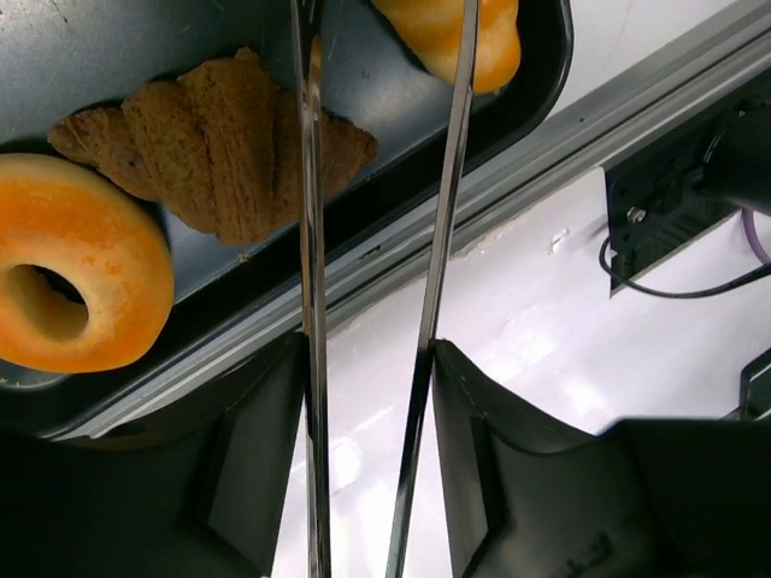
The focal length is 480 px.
Query: Please provide the x, y, z coordinates, in centimetres, of the round bun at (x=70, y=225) in a frame centered at the closed fingertips of the gripper and aligned with the camera (x right, y down, z forward).
Result: [-10.7, -4.1, 1.9]
